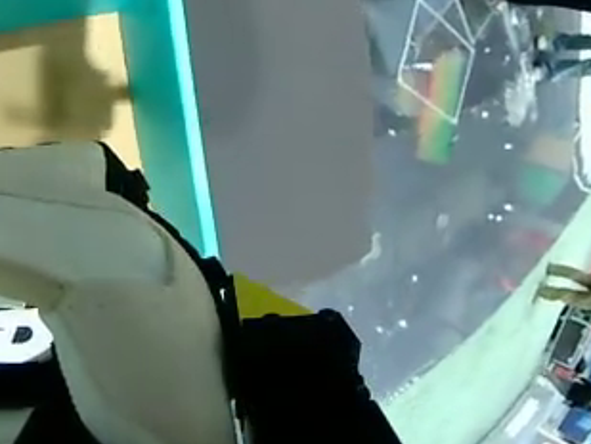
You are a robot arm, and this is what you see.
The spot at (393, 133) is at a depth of 170 cm.
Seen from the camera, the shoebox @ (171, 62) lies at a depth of 21 cm.
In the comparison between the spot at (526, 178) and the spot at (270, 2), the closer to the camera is the spot at (270, 2).
